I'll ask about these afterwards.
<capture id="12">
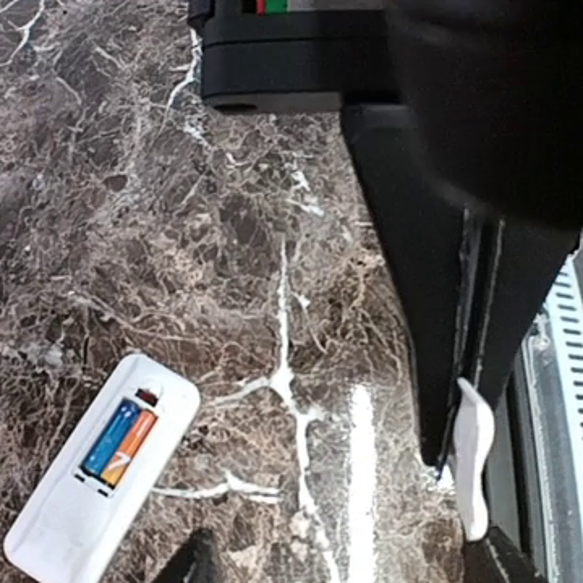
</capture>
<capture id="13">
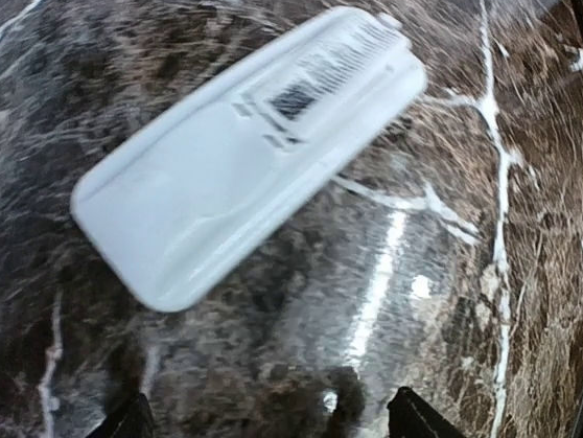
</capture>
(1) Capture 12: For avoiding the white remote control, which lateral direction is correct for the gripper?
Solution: right
